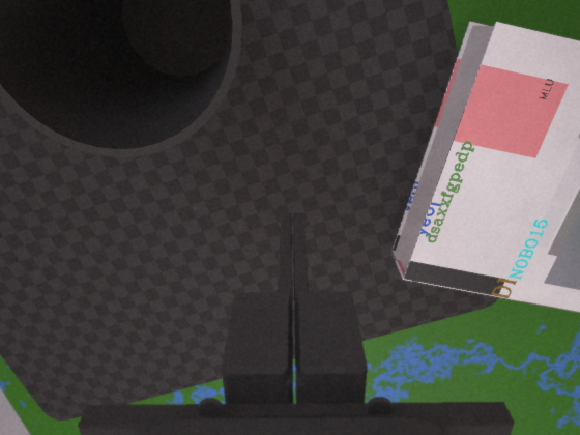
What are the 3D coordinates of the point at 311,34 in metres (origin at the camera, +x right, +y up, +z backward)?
(0.011, 0.097, -0.237)

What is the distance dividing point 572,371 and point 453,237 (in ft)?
0.58

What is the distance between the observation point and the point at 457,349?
0.32 m

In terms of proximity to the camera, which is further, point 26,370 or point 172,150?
point 26,370

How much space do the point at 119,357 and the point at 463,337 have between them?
0.25 metres

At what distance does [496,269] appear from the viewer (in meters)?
0.26

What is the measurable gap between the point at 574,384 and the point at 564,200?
0.18 metres

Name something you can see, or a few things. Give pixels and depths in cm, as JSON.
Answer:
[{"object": "book", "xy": [519, 173], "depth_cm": 23.2}]

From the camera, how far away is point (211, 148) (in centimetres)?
26.2

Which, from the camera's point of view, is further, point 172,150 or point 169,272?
point 169,272

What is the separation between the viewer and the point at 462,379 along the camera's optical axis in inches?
13.17

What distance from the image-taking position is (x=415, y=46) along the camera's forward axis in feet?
0.78

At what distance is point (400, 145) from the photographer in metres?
0.26

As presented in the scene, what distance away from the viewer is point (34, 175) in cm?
27.0

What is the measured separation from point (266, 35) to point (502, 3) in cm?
12.4

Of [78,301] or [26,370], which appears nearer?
[78,301]

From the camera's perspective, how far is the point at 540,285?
0.26 m

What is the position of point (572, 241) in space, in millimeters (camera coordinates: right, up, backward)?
(156, -13, -248)
